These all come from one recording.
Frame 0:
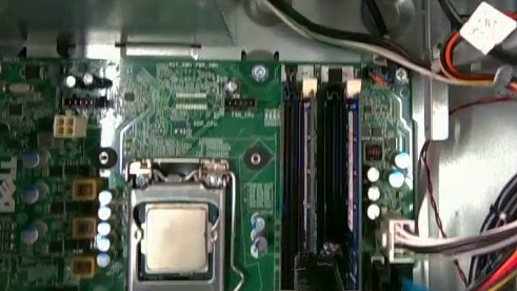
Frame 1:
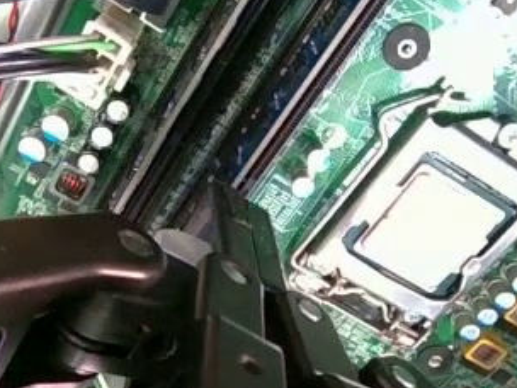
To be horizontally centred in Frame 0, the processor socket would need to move right.
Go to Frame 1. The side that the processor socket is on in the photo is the right.
